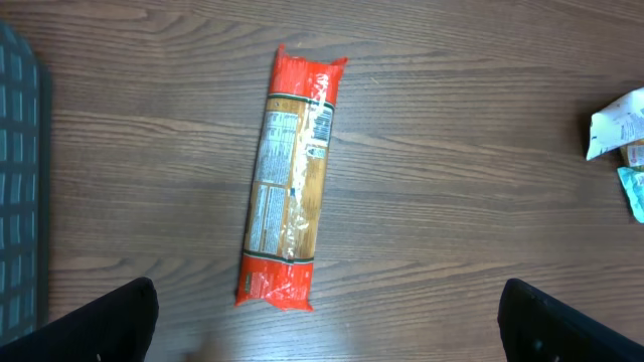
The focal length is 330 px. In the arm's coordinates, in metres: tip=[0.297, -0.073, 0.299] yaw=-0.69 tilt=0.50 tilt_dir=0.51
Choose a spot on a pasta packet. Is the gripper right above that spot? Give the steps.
Pasta packet: pixel (276, 276)
Going straight down, the gripper lands at: (272, 214)
Gap right in the image ~ 0.005 m
Gap up in the image ~ -0.067 m
Image right, in the arm's axes = (cos(yaw), sin(yaw)) = (cos(-0.69), sin(-0.69)) = (0.771, -0.637)
Image up, in the arm's axes = (-sin(yaw), cos(yaw)) = (0.637, 0.771)
Move = gap right * image right + gap up * image up = 0.005 * (0.771, -0.637) + (-0.067) * (0.637, 0.771) = (-0.039, -0.055) m
Target = tip + move = (0.297, -0.073) + (-0.039, -0.055) = (0.258, -0.128) m
Distance to move = sqrt((-0.039)**2 + (-0.055)**2) = 0.067 m
Lined up (within 0.02 m)? 0.067 >= 0.02, so no
